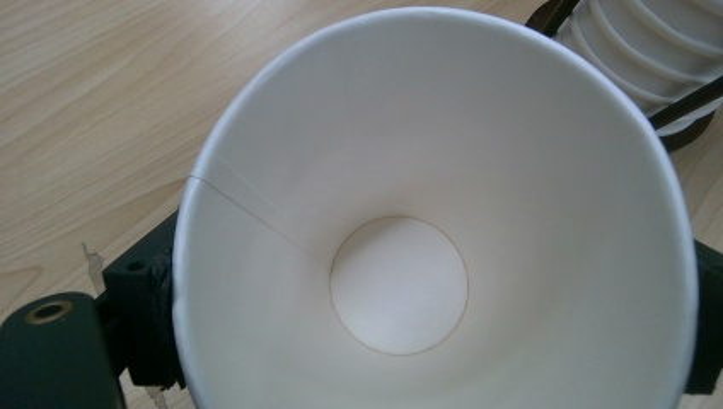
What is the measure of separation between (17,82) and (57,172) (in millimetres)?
61

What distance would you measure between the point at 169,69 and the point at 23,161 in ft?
0.27

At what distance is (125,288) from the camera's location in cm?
6.3

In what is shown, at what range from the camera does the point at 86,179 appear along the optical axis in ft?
0.58

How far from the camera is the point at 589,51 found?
16.3cm

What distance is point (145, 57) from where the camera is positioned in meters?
0.20

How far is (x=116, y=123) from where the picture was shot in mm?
188

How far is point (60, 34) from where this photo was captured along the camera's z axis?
0.20 meters

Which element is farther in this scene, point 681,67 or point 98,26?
point 98,26

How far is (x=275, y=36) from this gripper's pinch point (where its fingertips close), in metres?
0.15

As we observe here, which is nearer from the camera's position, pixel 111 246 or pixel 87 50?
pixel 111 246

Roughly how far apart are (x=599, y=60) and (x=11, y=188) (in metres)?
0.28

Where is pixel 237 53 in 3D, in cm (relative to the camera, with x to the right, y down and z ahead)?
(-6.9, -8.4, 20.5)

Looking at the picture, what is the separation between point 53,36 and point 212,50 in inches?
3.45

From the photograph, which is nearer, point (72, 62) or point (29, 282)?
point (29, 282)

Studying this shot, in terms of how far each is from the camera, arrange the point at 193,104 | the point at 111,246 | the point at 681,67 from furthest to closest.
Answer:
the point at 193,104 > the point at 111,246 > the point at 681,67

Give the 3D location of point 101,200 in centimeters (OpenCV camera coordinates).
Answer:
(-12.3, -0.2, 17.4)

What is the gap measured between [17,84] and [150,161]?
87 millimetres

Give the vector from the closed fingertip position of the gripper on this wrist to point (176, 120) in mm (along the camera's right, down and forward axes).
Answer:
(-105, -46, 78)

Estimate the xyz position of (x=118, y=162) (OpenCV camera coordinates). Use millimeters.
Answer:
(-119, -21, 181)

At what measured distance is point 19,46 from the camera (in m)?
0.20

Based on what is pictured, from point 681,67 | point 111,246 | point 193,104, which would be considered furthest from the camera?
point 193,104

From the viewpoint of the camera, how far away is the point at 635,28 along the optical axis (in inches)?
5.59

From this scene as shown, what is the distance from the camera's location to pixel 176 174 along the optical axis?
0.18 m

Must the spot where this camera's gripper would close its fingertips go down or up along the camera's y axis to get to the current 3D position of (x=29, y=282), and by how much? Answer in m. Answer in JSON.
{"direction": "down", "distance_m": 0.032}

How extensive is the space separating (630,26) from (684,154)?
0.10 metres

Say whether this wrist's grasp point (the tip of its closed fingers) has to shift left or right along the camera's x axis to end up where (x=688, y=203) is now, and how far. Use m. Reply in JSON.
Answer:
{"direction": "right", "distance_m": 0.157}
